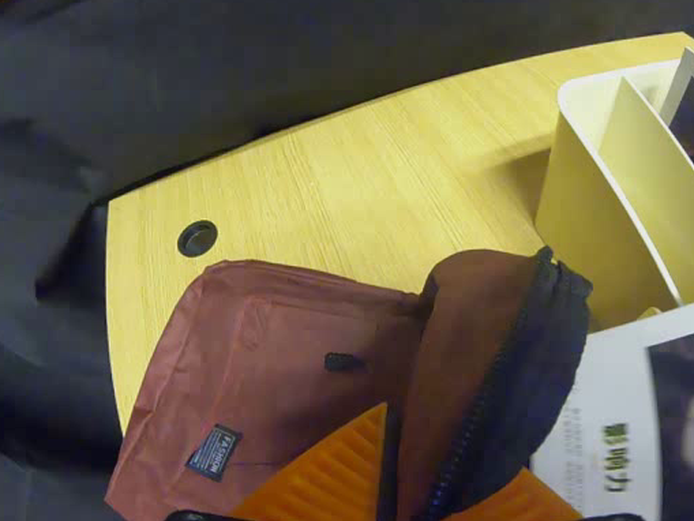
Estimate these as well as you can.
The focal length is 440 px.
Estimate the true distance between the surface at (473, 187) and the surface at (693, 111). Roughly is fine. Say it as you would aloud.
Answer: Two hundred seventy-one millimetres.
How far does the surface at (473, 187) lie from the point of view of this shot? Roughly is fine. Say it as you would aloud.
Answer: Four hundred ninety millimetres.
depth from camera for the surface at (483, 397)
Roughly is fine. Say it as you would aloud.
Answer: One hundred eight millimetres.
